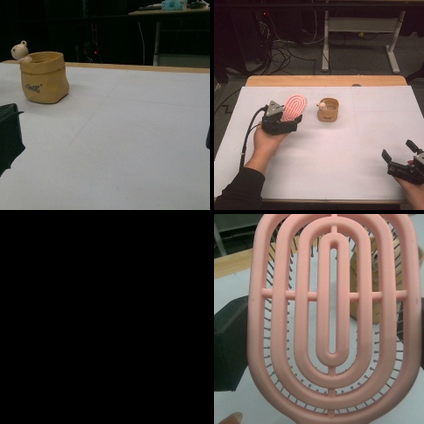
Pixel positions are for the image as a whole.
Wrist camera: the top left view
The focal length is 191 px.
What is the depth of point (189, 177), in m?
0.183
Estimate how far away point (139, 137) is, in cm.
23.9
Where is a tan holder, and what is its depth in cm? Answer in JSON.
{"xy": [44, 78], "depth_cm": 31.3}
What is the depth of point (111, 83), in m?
0.397
